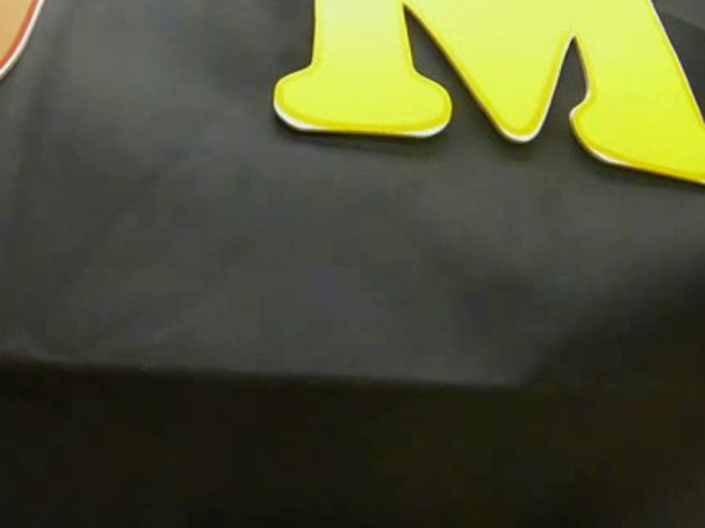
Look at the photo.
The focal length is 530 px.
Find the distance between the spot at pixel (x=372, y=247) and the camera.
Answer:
approximately 296 millimetres
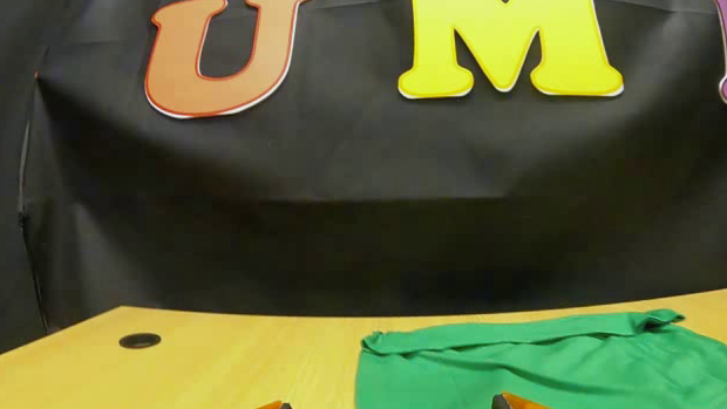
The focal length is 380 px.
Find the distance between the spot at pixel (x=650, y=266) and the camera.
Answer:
approximately 450 millimetres
